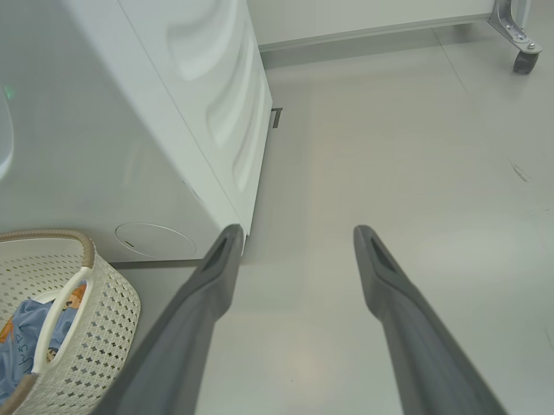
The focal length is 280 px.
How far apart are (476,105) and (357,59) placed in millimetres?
413

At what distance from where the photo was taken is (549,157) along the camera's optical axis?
474 mm

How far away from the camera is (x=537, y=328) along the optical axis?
307mm

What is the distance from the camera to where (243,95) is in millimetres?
529

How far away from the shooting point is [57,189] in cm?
33.3

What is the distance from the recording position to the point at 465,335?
0.324 meters

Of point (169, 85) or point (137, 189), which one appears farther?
point (137, 189)

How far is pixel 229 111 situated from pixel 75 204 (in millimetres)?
247

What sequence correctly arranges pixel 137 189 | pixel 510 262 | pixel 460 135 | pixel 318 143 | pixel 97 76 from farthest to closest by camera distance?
pixel 318 143 → pixel 460 135 → pixel 510 262 → pixel 137 189 → pixel 97 76

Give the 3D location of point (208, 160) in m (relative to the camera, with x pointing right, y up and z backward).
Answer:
(-0.086, 0.057, -0.360)

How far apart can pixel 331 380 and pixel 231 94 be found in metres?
0.437

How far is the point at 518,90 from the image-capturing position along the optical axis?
61.8cm

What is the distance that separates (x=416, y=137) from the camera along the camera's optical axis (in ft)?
1.942

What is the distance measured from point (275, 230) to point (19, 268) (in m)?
0.432

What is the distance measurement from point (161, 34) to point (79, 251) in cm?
30.9

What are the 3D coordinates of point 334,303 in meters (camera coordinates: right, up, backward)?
(0.080, -0.136, -0.393)

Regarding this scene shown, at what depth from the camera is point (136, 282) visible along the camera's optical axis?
19.53 inches

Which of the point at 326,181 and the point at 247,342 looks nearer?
the point at 247,342

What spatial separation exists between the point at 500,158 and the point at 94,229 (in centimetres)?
67.2

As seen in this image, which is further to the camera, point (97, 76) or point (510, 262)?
point (510, 262)

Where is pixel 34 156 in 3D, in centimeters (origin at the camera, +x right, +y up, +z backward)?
(-24.4, 5.1, -29.3)

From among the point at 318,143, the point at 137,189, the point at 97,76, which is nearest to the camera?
the point at 97,76

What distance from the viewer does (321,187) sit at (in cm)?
56.0
